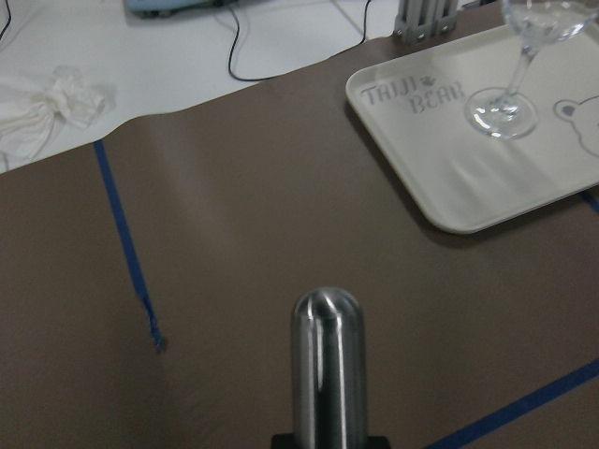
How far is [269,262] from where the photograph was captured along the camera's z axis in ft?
1.237

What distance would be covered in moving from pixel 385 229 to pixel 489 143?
144mm

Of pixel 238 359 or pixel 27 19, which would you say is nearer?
pixel 238 359

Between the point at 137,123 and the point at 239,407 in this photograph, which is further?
the point at 137,123

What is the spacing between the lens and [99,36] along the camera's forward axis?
728mm

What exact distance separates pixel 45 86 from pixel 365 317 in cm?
62.2

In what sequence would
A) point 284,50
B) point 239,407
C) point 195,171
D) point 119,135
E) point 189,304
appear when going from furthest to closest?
point 284,50 > point 119,135 > point 195,171 > point 189,304 > point 239,407

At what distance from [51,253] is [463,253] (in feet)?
1.197

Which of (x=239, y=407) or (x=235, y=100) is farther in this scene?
(x=235, y=100)

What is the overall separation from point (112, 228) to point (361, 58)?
1.070ft

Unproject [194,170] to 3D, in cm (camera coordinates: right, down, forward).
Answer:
(-10.5, -5.6, 43.3)

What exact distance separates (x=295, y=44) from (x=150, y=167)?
36.3 cm

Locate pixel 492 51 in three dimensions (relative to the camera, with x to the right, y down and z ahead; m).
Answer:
(0.218, -0.198, 0.492)

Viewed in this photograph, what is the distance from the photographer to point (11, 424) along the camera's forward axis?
32.3 cm

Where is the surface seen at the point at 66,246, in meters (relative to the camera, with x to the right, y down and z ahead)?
(-0.213, 0.018, 0.397)

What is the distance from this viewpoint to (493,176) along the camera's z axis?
406 millimetres

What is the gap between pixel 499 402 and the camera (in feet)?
1.020

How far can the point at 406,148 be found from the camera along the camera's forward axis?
42.9cm

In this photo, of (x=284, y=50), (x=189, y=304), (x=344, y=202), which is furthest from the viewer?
(x=284, y=50)

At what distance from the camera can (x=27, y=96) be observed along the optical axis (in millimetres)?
658

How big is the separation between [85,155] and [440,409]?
40.7cm

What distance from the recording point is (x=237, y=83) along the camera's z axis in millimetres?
648

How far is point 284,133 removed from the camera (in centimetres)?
45.0
